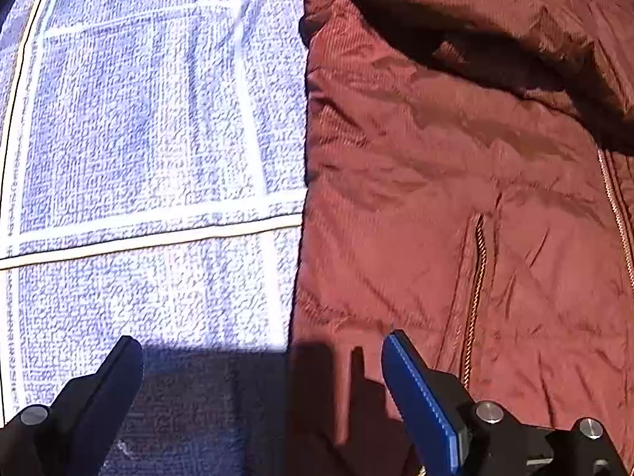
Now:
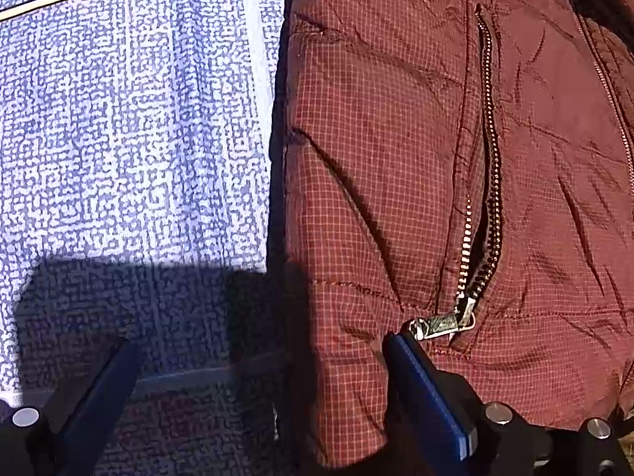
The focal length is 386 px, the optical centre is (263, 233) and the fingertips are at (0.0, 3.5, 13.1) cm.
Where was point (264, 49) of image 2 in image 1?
[279, 301]
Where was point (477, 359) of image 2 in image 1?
out of view
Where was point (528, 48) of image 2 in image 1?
[528, 250]
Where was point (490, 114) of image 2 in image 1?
[469, 351]
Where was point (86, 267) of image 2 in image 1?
[151, 460]
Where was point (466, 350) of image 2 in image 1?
out of view
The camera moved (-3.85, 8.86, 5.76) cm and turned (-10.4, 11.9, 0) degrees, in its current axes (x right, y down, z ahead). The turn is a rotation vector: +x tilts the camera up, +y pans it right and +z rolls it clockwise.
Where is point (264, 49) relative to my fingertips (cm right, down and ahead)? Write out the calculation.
Match in image 1: (279, 301)
Lens distortion: too large to triangulate
Estimated depth ≈ 17.0 cm
Right of the camera ≈ 0.1 cm
Down from the camera ≈ -8.8 cm
From the fingertips = (right, down, depth) - fingertips = (0.1, -8.8, 17.0) - (0.0, 3.5, 13.1) = (0.1, -12.3, 3.9) cm
Between the fingers? no
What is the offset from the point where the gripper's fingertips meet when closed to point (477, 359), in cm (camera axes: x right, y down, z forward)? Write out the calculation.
Match in image 1: out of view, so can't triangulate
Estimated depth ≈ 14.5 cm
Right of the camera ≈ 9.4 cm
Down from the camera ≈ 5.6 cm
From the fingertips = (right, down, depth) - fingertips = (9.4, 5.6, 14.5) - (0.0, 3.5, 13.1) = (9.4, 2.1, 1.4) cm
Between the fingers? no
